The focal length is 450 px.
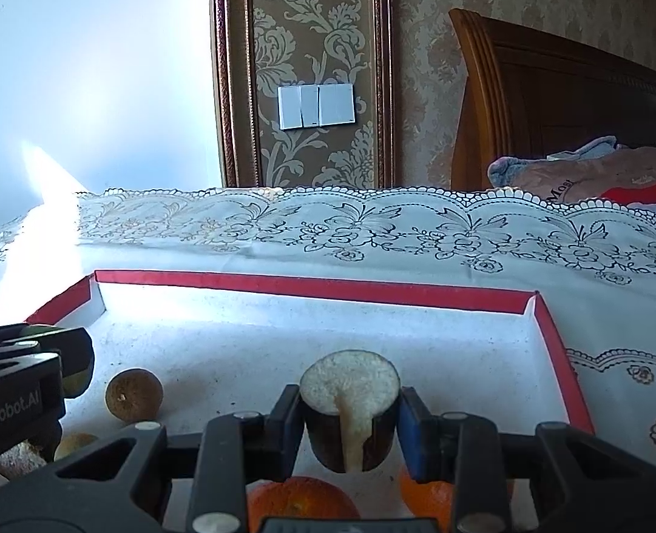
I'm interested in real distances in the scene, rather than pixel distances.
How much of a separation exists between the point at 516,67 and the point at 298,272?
1042mm

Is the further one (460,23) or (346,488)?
(460,23)

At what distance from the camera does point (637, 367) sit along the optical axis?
22.3 centimetres

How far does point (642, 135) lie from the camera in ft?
4.970

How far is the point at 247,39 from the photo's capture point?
2.547 feet

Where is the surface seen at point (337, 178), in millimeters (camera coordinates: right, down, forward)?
(20, -194, 985)

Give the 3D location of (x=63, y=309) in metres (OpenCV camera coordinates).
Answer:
(-0.188, 0.028, 0.280)

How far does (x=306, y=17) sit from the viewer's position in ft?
2.694

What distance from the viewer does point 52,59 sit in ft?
2.219

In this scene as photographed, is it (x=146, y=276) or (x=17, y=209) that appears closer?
(x=146, y=276)

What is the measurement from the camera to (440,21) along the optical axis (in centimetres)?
102.6

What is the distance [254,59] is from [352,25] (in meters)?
0.237

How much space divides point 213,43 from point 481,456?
0.846 m

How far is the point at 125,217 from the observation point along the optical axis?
0.551 metres

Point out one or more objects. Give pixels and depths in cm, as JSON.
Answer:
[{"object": "red-edged tray", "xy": [302, 285], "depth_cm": 28.2}, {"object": "brown round fruit", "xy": [133, 394], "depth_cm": 20.3}]

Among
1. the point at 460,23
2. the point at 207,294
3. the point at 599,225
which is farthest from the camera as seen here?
the point at 460,23

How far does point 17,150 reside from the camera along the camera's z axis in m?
0.707

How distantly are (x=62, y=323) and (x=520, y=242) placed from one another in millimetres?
403
